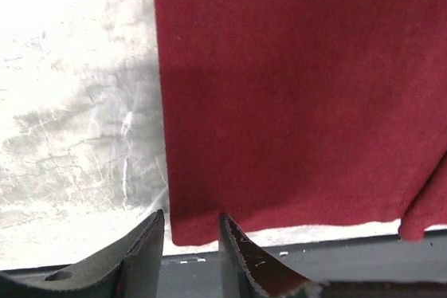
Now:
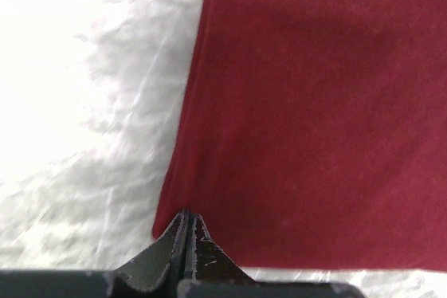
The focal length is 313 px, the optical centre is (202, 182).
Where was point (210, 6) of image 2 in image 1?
moved
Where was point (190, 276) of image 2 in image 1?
on the gripper
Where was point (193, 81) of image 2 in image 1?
moved
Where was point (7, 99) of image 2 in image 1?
out of view
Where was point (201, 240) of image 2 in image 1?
on the gripper
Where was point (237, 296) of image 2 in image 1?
on the gripper
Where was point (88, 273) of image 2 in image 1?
on the gripper
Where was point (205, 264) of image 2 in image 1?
on the gripper
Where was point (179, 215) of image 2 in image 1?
on the gripper
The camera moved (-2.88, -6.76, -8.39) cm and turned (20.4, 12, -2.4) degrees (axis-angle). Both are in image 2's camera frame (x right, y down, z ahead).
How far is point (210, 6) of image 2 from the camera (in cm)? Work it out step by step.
Same point in image 1: it moved, so can't triangulate
Depth: about 11.9 cm
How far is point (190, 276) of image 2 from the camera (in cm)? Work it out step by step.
Same point in image 1: it moves with the camera, so can't triangulate
Depth: about 7.7 cm
